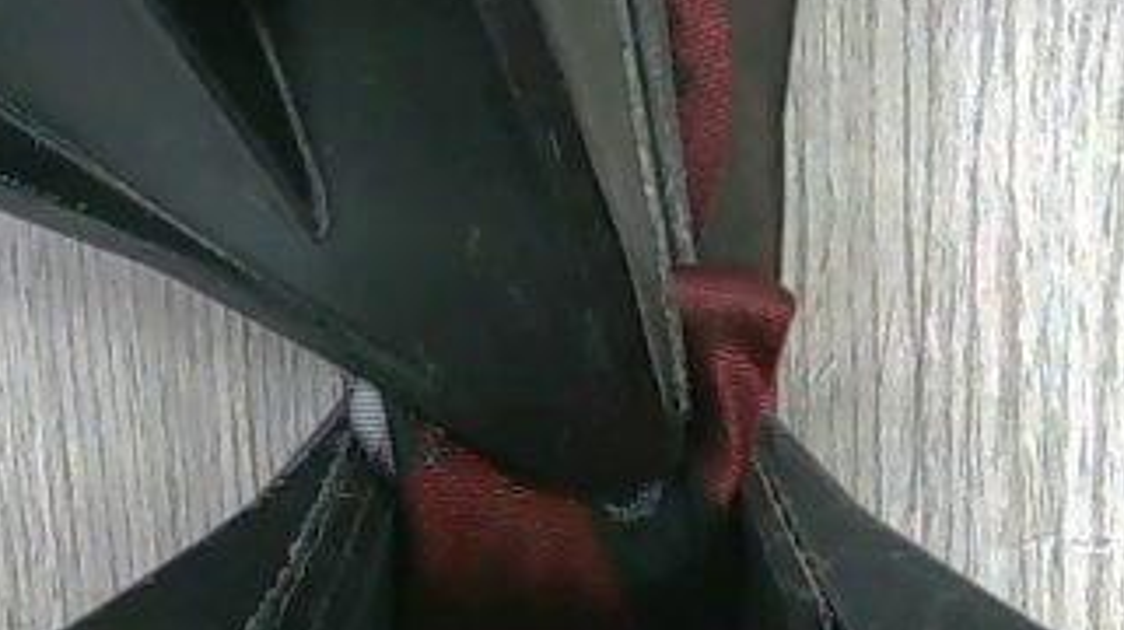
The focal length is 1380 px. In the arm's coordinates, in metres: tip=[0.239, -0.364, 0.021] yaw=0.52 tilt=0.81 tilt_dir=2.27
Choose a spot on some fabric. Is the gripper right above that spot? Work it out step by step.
Fabric: pixel (565, 610)
Where the gripper would land: (564, 427)
Error right in the picture ≈ 0.007 m
Error up in the picture ≈ -0.008 m
Picture right, in the arm's axes = (cos(yaw), sin(yaw)) = (cos(0.52), sin(0.52)) = (0.868, 0.497)
Picture up, in the arm's axes = (-sin(yaw), cos(yaw)) = (-0.497, 0.868)
Move = error right × picture right + error up × picture up = 0.007 × (0.868, 0.497) + (-0.008) × (-0.497, 0.868) = (0.010, -0.003) m
Goal = tip + move = (0.239, -0.364) + (0.010, -0.003) = (0.249, -0.367) m
Length of the move = √(0.010² + (-0.003)²) = 0.010 m
Lined up (within 0.02 m)? 0.010 < 0.02, so yes
